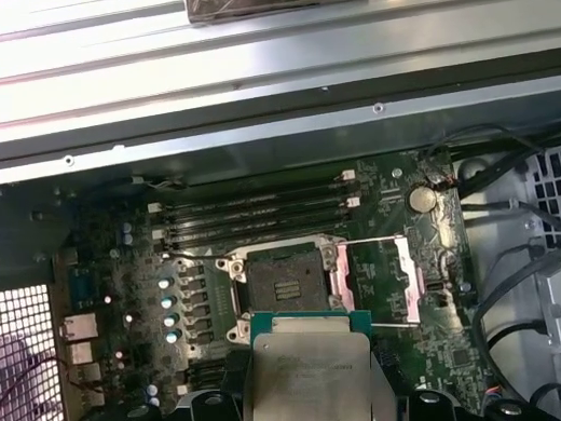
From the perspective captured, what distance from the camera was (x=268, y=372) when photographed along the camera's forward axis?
6.15 inches

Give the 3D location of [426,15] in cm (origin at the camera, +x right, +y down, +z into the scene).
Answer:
(12.6, -16.7, 36.1)

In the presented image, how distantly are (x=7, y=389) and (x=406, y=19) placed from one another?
39.2 centimetres

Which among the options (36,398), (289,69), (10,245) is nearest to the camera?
(10,245)

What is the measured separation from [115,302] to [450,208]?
10.58 inches

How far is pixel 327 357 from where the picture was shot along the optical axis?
15.5 cm

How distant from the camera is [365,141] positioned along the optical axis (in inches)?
11.37

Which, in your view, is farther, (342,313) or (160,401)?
(160,401)

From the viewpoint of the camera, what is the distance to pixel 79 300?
325mm

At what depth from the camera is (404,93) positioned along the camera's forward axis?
0.186 metres

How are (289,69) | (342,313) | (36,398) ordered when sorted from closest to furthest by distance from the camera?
(342,313), (36,398), (289,69)

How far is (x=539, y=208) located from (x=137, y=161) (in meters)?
0.301

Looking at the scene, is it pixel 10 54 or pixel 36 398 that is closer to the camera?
pixel 36 398

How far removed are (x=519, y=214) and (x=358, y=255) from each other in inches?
5.38

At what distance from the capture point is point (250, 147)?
0.818 ft

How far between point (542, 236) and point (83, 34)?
420mm

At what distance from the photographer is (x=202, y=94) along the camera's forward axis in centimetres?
36.7

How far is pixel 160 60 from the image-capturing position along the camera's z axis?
1.211 ft

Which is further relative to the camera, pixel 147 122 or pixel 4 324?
pixel 4 324

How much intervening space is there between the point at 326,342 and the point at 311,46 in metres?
0.281

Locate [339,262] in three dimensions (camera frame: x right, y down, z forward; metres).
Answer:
(0.044, 0.039, 0.320)

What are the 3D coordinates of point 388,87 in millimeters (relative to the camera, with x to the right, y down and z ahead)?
(47, -54, 185)

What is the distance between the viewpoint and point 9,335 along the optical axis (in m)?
0.254
